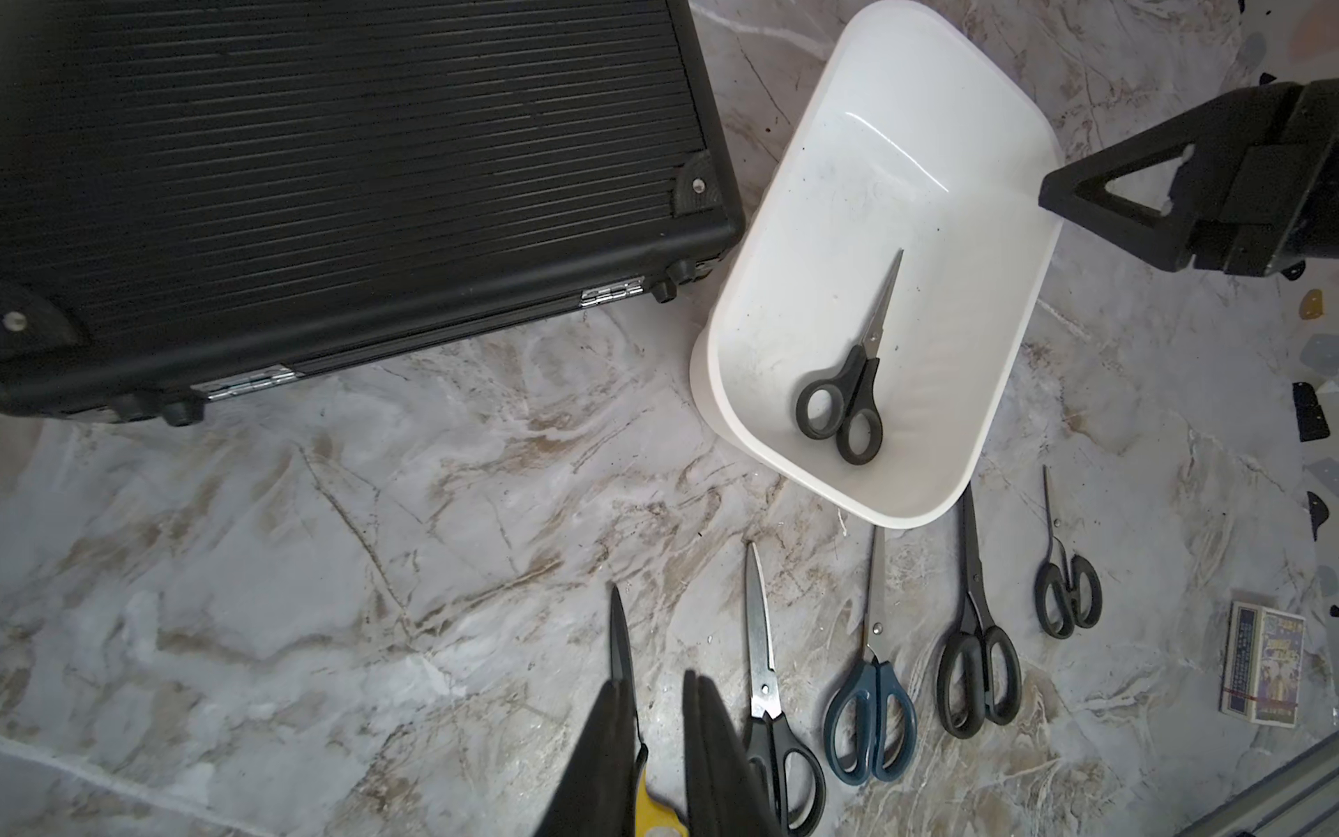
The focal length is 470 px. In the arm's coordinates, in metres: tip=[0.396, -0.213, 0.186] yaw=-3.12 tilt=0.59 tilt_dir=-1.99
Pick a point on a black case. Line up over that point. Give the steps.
Black case: at (300, 187)
Spot straight below the gripper: (577, 546)
Error right in the image ~ -0.110 m
Error up in the image ~ 0.140 m
Image right, in the arm's axes = (cos(yaw), sin(yaw)) = (cos(-3.12), sin(-3.12)) = (-1.000, -0.022)
Image up, in the arm's axes = (-sin(yaw), cos(yaw)) = (0.022, -1.000)
Move = error right * image right + error up * image up = -0.110 * (-1.000, -0.022) + 0.140 * (0.022, -1.000) = (0.113, -0.138) m
New position = tip + move = (0.396, -0.213) + (0.113, -0.138) = (0.509, -0.351) m
Distance to move = sqrt(0.113**2 + (-0.138)**2) = 0.178 m
Lined up before the move (within 0.02 m)? 0.178 >= 0.02, so no
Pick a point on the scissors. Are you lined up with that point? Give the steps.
Scissors: at (848, 388)
Spot straight below the gripper: (577, 546)
Error right in the image ~ 0.164 m
Error up in the image ~ 0.086 m
Image right, in the arm's axes = (cos(yaw), sin(yaw)) = (cos(-3.12), sin(-3.12)) = (-1.000, -0.022)
Image up, in the arm's axes = (-sin(yaw), cos(yaw)) = (0.022, -1.000)
Move = error right * image right + error up * image up = 0.164 * (-1.000, -0.022) + 0.086 * (0.022, -1.000) = (-0.162, -0.090) m
New position = tip + move = (0.396, -0.213) + (-0.162, -0.090) = (0.234, -0.303) m
Distance to move = sqrt((-0.162)**2 + (-0.090)**2) = 0.185 m
Lined up (within 0.02 m)? 0.185 >= 0.02, so no
